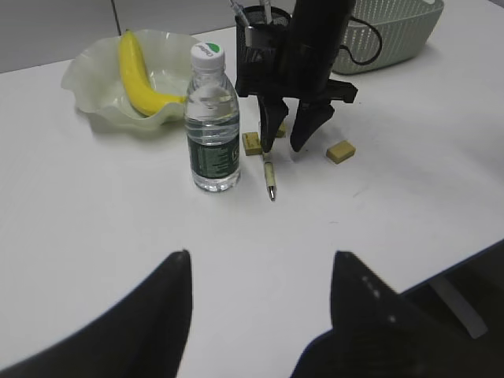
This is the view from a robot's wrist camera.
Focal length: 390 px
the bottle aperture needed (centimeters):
5
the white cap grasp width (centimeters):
3
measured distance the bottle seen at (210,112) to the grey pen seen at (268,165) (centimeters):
13
